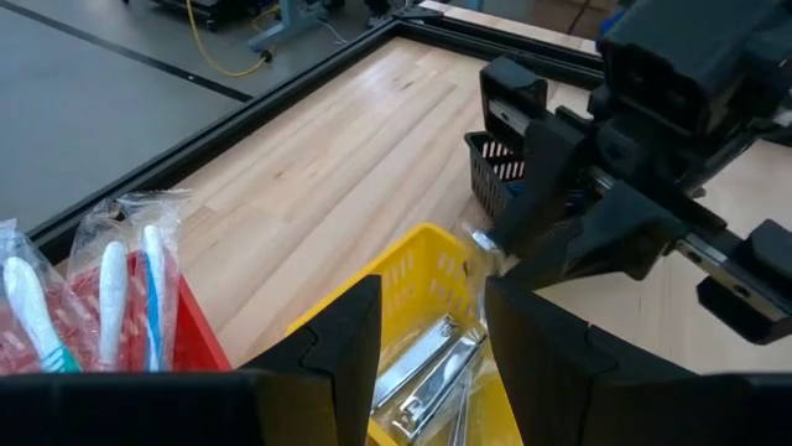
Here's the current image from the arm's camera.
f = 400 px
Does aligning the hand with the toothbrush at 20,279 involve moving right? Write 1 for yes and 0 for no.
0

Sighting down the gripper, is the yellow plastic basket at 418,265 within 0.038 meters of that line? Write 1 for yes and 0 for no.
0

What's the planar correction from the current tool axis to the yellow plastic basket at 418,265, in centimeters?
right by 0.2 centimeters, down by 5.4 centimeters

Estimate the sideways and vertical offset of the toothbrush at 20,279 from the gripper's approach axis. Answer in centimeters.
left by 18.9 centimeters, down by 3.2 centimeters

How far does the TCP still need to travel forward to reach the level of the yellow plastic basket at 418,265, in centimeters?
13.4 centimeters

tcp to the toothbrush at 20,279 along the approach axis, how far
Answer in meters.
0.071 meters

